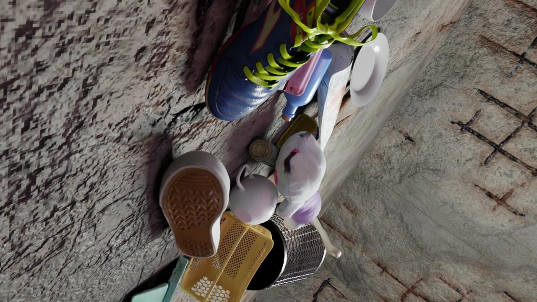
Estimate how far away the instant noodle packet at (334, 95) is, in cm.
73.6
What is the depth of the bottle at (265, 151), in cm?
69.7
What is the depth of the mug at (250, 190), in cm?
71.6
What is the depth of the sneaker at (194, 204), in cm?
54.0
